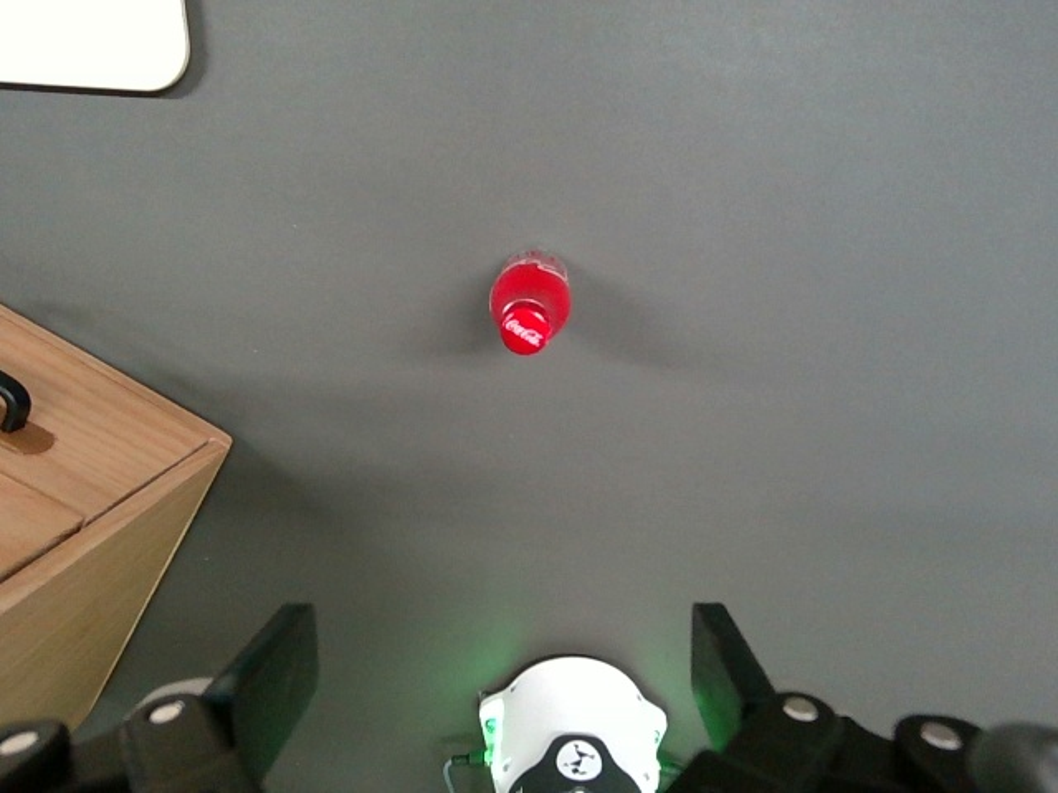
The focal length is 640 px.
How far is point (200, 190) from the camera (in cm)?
48.9
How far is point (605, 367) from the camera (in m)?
0.530
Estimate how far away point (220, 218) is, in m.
0.496
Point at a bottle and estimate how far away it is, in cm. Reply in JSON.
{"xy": [531, 301], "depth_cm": 34.4}
